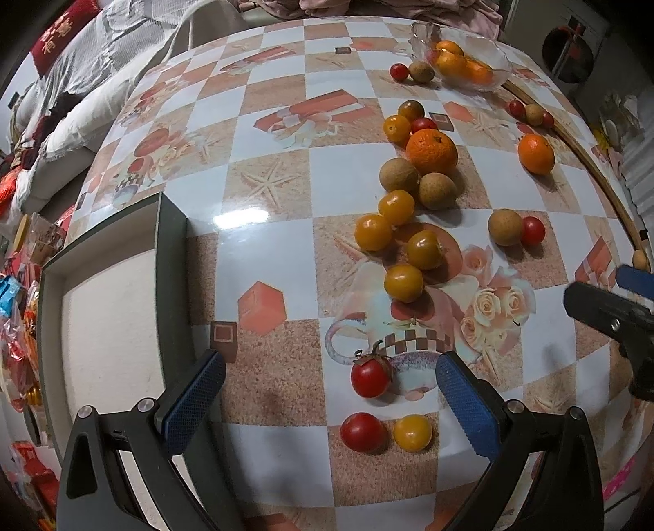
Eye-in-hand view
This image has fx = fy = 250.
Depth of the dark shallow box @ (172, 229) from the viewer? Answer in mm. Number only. 143
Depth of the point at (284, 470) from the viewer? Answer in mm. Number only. 119
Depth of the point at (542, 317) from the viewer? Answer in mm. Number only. 130
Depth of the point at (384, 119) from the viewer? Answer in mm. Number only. 180
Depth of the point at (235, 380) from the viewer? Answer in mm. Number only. 136
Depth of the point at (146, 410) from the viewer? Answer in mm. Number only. 59
